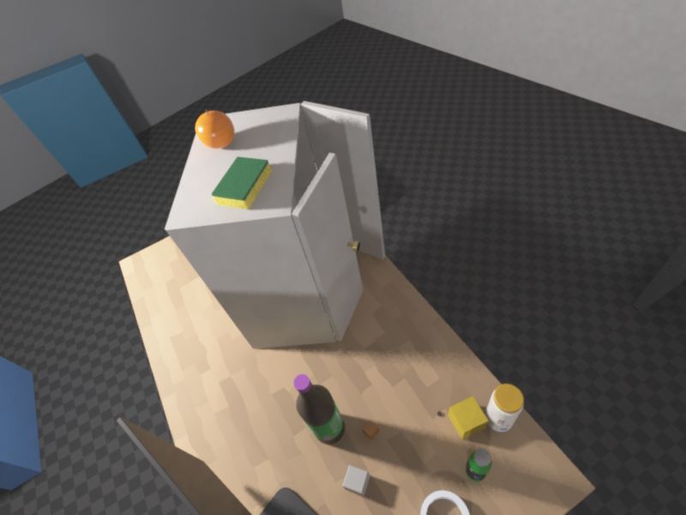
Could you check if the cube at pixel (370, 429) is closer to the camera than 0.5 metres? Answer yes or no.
No
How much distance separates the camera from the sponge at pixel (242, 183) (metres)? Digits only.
0.765
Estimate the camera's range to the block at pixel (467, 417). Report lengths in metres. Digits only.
0.910
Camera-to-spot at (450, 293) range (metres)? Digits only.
2.124
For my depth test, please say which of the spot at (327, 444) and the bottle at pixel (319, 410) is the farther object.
spot at (327, 444)
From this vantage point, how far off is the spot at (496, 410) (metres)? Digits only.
0.855
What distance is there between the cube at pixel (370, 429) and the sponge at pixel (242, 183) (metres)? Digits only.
0.620
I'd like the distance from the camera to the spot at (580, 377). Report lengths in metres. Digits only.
1.783
